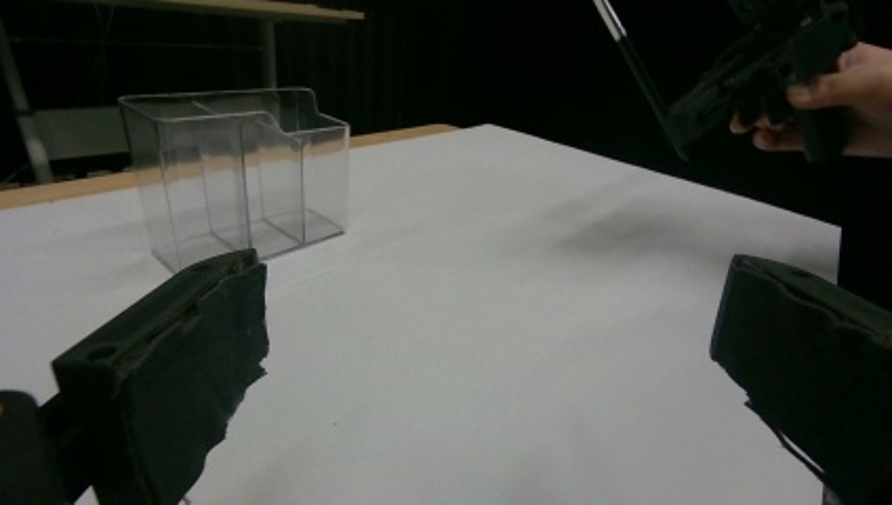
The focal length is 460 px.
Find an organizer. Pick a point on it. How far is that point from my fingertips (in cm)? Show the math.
Where the fingertips would meet: at (484, 283), depth ≈ 11.4 cm
Organizer: at (240, 154), depth ≈ 27.2 cm
Forward = object depth − fingertip depth = 27.2 − 11.4 = 15.8 cm
Right of the fingertips ≈ -13.2 cm
Down from the fingertips ≈ -6.6 cm
Total distance = √(forward² + right² + down²) = √(15.8² + (-13.2)² + (-6.6)²) = 21.6 cm
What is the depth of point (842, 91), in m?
0.314
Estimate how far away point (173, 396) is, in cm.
6.3
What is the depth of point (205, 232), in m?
0.279
